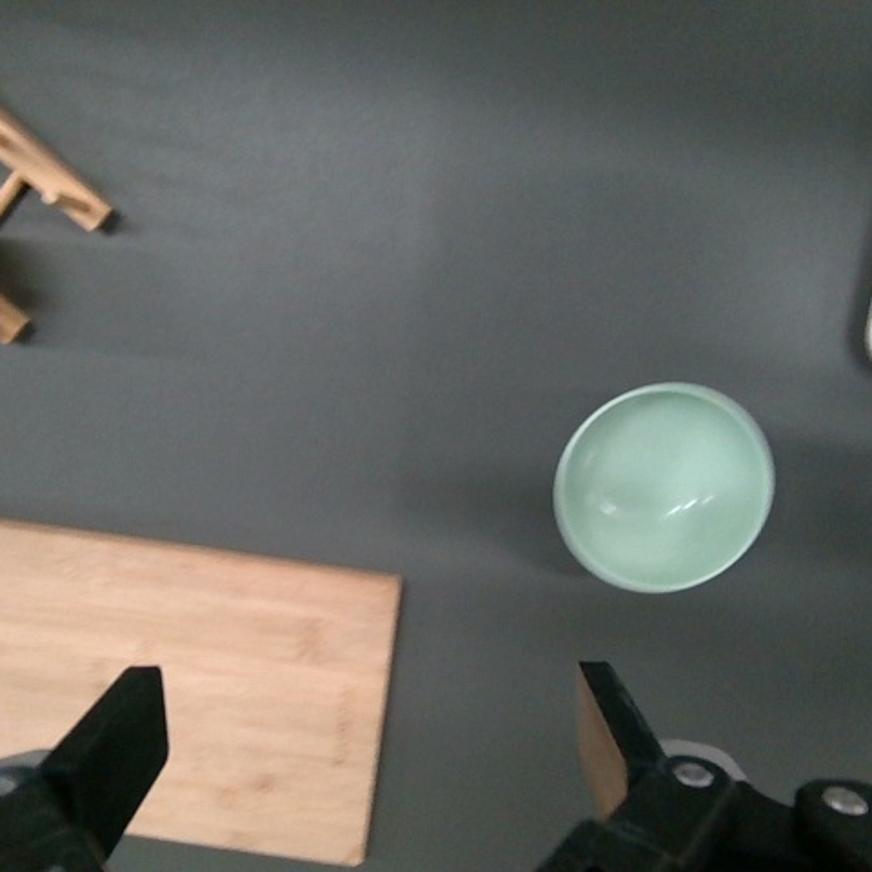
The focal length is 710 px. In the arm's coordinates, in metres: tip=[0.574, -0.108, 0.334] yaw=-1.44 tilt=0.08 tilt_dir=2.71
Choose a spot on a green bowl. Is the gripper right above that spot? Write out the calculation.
Green bowl: pixel (663, 482)
Going straight down, the gripper lands at: (424, 456)
Error right in the image ≈ 0.165 m
Error up in the image ≈ -0.019 m
Image right, in the arm's axes = (cos(yaw), sin(yaw)) = (cos(-1.44), sin(-1.44)) = (0.130, -0.991)
Image up, in the arm's axes = (-sin(yaw), cos(yaw)) = (0.991, 0.130)
Move = error right × image right + error up × image up = 0.165 × (0.130, -0.991) + (-0.019) × (0.991, 0.130) = (0.003, -0.166) m
New position = tip + move = (0.574, -0.108) + (0.003, -0.166) = (0.577, -0.274) m
Length of the move = √(0.003² + (-0.166)²) = 0.166 m
Lined up (within 0.02 m)? 0.166 ≥ 0.02, so no
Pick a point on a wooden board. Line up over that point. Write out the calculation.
Wooden board: pixel (273, 649)
Going straight down, the gripper lands at: (424, 456)
Error right in the image ≈ -0.112 m
Error up in the image ≈ -0.141 m
Image right, in the arm's axes = (cos(yaw), sin(yaw)) = (cos(-1.44), sin(-1.44)) = (0.130, -0.991)
Image up, in the arm's axes = (-sin(yaw), cos(yaw)) = (0.991, 0.130)
Move = error right × image right + error up × image up = -0.112 × (0.130, -0.991) + (-0.141) × (0.991, 0.130) = (-0.154, 0.093) m
New position = tip + move = (0.574, -0.108) + (-0.154, 0.093) = (0.420, -0.015) m
Length of the move = √((-0.154)² + 0.093²) = 0.180 m
Lined up already (within 0.02 m)? 0.180 ≥ 0.02, so no
